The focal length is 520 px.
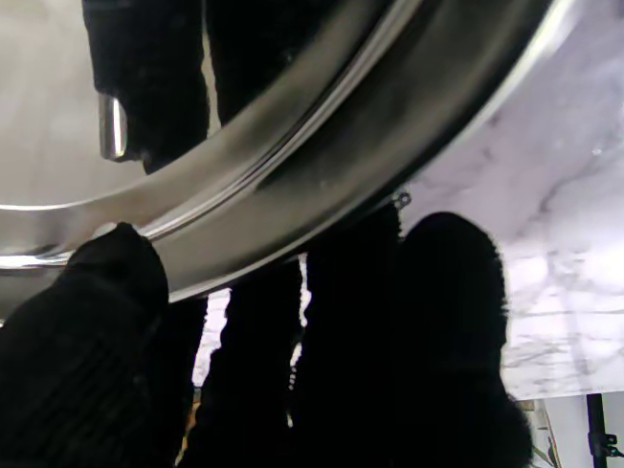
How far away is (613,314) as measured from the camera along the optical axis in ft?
0.700

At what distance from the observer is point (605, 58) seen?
0.085 metres

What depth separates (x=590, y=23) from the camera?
0.257 ft

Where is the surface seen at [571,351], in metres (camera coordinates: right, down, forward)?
(0.119, 0.056, 0.272)

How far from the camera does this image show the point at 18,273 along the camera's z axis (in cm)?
13.7

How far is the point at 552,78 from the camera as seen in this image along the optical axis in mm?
89

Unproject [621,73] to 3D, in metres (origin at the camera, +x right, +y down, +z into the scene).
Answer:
(0.044, -0.023, 0.088)

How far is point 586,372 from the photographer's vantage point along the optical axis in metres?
0.329

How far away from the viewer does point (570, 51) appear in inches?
3.27

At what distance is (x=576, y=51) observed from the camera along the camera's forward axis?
0.083 m

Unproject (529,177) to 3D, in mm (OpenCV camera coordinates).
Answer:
(42, -11, 117)

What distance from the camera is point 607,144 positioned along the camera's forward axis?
0.349 feet
